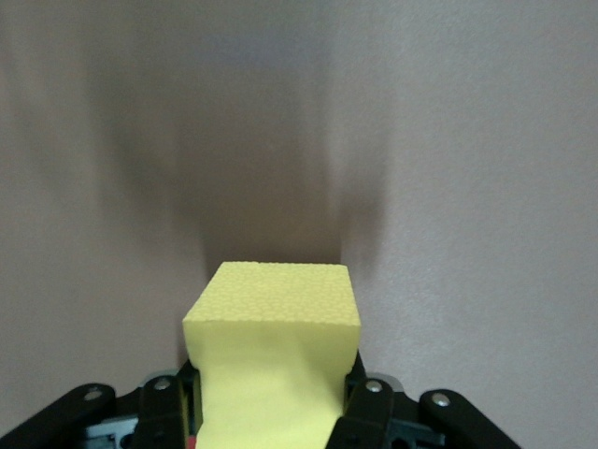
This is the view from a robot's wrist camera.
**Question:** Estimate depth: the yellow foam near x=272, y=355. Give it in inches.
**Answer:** 4.7 in.

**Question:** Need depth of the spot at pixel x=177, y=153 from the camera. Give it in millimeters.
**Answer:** 177 mm.

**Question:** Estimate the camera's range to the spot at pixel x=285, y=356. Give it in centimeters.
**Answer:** 11.9 cm.

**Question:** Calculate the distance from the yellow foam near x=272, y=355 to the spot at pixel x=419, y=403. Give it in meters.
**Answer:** 0.049 m.

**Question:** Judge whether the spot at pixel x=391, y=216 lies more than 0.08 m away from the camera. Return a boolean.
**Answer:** True

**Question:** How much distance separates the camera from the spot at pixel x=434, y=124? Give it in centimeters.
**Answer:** 16.4 cm.

